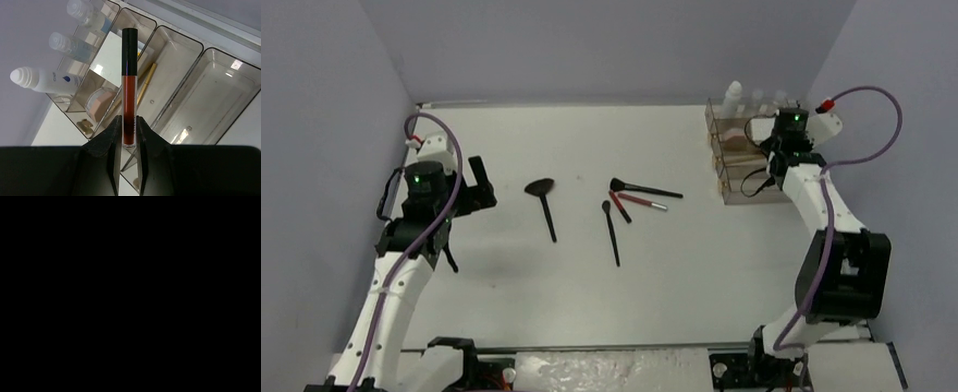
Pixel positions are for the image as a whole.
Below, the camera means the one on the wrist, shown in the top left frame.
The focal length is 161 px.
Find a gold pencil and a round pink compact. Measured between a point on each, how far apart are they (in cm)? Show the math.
Gold pencil: at (146, 81), depth ~ 30.5 cm
Round pink compact: at (99, 103), depth ~ 27.7 cm
Difference across the image ~ 9.2 cm
Depth difference = 30.5 - 27.7 = 2.8 cm
Distance = sqrt(difference across the image**2 + depth difference**2) = sqrt(9.2**2 + 2.8**2) = 9.6 cm
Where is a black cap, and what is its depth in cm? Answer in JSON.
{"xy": [130, 53], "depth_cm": 13.0}
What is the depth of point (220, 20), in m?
0.273
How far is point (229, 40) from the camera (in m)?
0.258
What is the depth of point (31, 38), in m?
0.330
